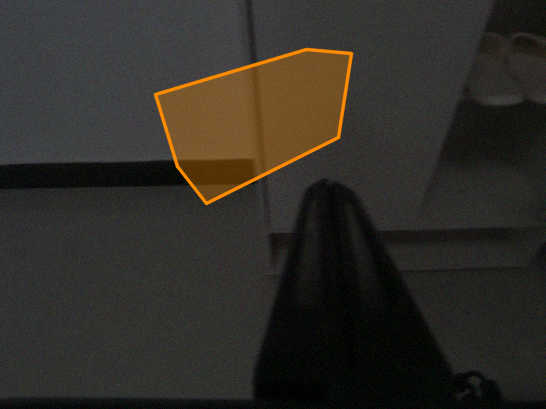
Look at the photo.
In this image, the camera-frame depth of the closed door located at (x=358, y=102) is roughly 41.8 cm.
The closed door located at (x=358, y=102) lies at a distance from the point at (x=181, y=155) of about 46.5 cm.
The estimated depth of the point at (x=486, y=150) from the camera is 67.0 cm.
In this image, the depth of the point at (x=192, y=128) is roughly 74.0 cm.
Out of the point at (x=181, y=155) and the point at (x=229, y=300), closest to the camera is the point at (x=229, y=300).
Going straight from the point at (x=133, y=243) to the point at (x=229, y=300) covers 23.2 cm.
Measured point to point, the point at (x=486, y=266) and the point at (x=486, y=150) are 22.1 cm apart.
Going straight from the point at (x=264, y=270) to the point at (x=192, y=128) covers 31.1 cm.
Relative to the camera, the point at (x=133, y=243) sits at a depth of 74.1 cm.
